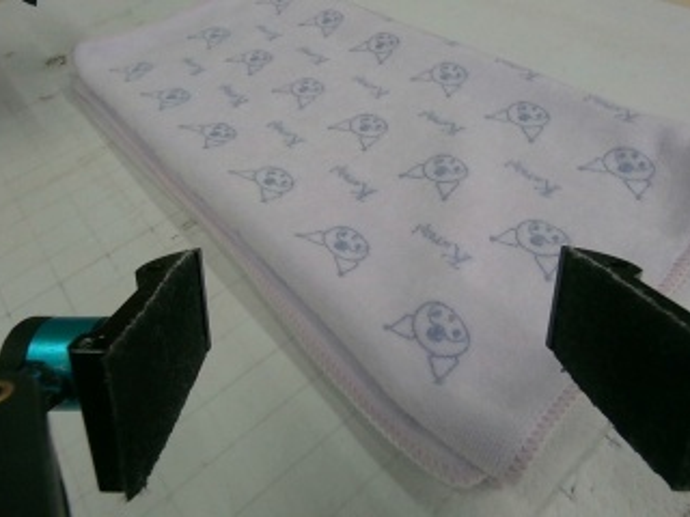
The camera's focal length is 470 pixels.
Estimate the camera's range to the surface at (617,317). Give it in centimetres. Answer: 8.4 centimetres.
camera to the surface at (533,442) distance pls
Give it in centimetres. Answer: 13.3 centimetres.
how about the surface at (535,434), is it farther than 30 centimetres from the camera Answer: Nope.
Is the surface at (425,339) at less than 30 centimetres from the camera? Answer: Yep.
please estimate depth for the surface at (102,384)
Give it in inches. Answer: 2.5 inches.
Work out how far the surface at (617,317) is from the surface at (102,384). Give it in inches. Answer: 3.3 inches.
